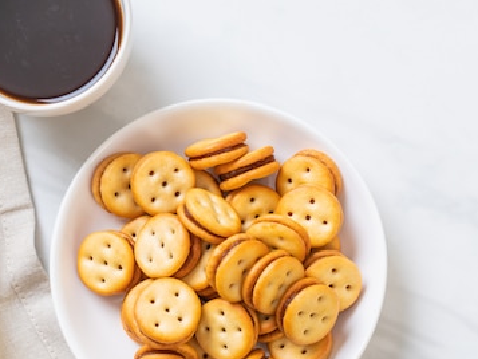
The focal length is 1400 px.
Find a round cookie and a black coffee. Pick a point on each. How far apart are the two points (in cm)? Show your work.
Round cookie: pixel (233, 264), depth ≈ 75.4 cm
Black coffee: pixel (42, 26), depth ≈ 74.5 cm
Gap in the image plane ≈ 16.3 cm
Depth gap = 75.4 - 74.5 = 0.9 cm
Straight-line distance = √(gap in the image plane² + depth gap²) = √(16.3² + 0.9²) = 16.3 cm
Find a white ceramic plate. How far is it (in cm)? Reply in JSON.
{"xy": [103, 312], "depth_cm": 79.6}
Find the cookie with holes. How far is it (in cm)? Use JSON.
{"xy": [168, 311], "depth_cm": 76.2}
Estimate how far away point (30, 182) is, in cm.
81.5
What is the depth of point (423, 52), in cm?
83.7
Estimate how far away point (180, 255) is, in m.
0.77
